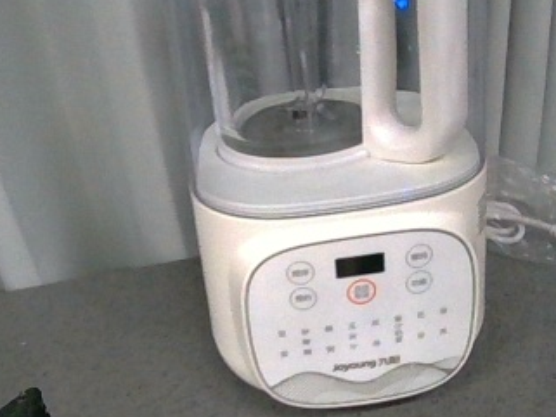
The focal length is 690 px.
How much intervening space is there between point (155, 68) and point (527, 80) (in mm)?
352

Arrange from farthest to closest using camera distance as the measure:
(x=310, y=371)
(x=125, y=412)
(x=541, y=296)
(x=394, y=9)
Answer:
(x=541, y=296)
(x=125, y=412)
(x=310, y=371)
(x=394, y=9)

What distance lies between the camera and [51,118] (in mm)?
647

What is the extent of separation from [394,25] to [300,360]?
0.713 ft

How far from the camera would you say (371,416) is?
48.9 cm

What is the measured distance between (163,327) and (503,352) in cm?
29.1

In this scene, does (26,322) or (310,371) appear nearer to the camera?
(310,371)

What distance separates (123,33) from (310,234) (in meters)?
0.300

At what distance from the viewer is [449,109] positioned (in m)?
0.425

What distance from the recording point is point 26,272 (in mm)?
700

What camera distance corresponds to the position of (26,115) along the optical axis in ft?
2.097

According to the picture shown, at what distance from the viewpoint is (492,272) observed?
2.113ft

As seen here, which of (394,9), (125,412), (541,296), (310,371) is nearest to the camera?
(394,9)

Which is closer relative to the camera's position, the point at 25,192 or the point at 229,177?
the point at 229,177

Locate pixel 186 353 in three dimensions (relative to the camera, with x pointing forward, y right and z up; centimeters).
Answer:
(57.8, -7.8, -12.4)

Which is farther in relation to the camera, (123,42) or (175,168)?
(175,168)

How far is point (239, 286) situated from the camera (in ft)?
1.421

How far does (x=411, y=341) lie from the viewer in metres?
0.455

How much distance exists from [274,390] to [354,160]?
16.3 cm

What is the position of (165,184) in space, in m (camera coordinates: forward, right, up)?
(0.684, -0.111, 0.023)

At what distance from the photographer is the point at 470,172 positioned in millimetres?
447

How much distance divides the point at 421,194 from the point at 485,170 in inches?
2.43

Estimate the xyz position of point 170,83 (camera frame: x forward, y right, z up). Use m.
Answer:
(0.644, -0.099, 0.113)
